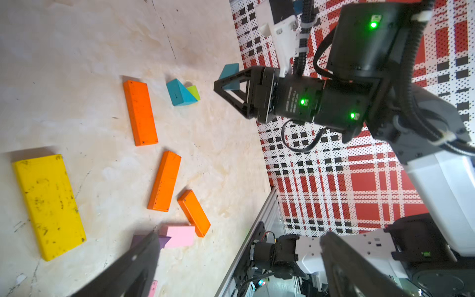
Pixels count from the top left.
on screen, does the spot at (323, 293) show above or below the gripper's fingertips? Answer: Below.
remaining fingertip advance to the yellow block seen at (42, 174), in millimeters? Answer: 64 mm.
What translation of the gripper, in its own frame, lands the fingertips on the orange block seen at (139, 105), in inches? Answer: Left 5.8 in, up 1.1 in, forward 7.1 in.
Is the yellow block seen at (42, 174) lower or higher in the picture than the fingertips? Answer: Higher.
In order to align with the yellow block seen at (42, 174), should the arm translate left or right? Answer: Left.
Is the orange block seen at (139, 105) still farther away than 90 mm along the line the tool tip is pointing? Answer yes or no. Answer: Yes.
